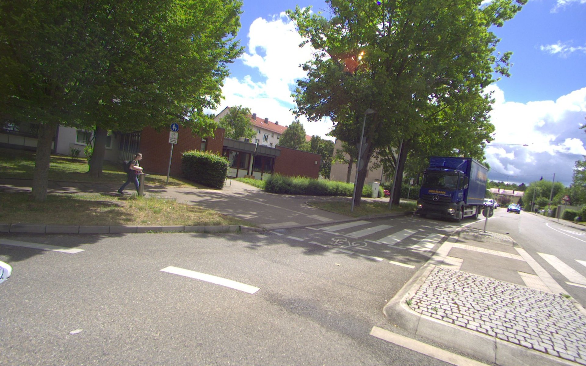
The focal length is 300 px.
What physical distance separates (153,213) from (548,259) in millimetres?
11953

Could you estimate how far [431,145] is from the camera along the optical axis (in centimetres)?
2400

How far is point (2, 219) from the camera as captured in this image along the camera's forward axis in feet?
18.6

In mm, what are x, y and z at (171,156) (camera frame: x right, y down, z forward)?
(-8207, -2231, 20191)

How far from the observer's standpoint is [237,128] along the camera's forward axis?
2130 inches

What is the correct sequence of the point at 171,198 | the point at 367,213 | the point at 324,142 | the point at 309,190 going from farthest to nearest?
1. the point at 324,142
2. the point at 309,190
3. the point at 367,213
4. the point at 171,198

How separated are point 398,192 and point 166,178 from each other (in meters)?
16.6

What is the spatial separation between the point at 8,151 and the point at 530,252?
32351 millimetres

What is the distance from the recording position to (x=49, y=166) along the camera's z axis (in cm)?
714

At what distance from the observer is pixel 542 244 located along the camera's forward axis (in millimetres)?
12732

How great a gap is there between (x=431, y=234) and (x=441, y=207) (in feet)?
23.9

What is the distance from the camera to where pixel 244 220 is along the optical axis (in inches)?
364

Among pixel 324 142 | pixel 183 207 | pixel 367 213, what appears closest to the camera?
pixel 183 207

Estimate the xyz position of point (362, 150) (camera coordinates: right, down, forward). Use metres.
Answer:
(3.43, -1.97, 15.28)

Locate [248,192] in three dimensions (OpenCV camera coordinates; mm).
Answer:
(-2689, 72, 17796)

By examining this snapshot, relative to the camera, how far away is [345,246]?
7.84 meters

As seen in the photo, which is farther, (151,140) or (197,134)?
(151,140)

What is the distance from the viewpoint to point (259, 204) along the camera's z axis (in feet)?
43.6

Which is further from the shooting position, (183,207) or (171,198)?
(171,198)

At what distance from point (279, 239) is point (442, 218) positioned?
1615 cm

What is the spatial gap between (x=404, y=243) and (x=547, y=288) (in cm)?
376

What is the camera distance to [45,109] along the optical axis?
19.7 ft
